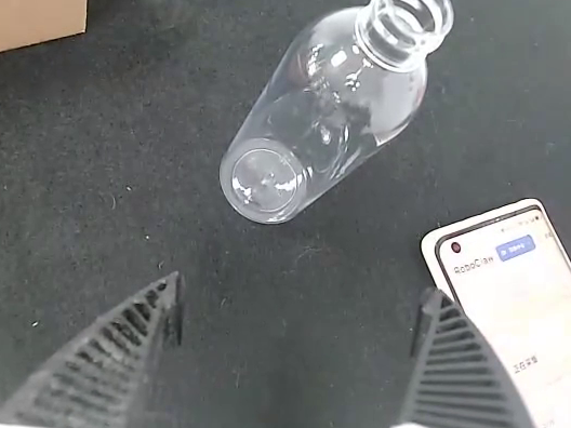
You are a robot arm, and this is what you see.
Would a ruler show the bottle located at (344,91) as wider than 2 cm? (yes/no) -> yes
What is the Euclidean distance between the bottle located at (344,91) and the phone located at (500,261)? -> 14.8 cm
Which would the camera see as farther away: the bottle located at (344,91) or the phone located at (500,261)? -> the phone
